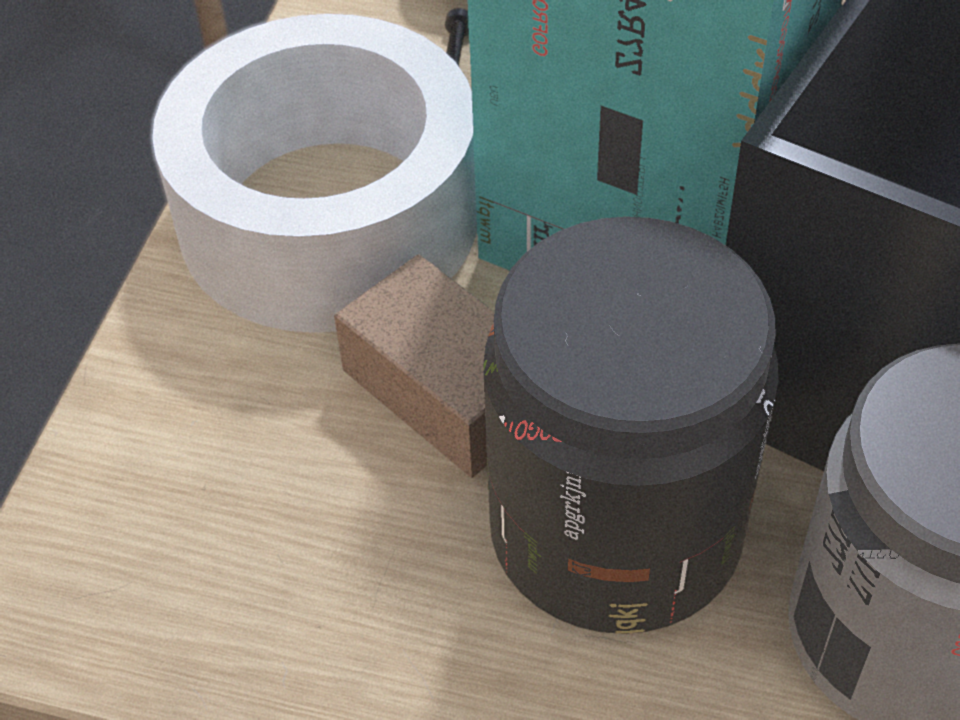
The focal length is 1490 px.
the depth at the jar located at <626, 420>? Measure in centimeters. 35.2 cm
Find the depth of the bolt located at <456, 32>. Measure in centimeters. 58.7 cm
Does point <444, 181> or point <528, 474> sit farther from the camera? point <444, 181>
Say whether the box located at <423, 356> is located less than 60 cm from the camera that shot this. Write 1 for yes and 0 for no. 1
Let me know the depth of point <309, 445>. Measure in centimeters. 47.6 cm
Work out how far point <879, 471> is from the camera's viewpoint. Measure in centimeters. 34.9 cm
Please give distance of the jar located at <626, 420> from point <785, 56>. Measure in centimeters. 12.8 cm
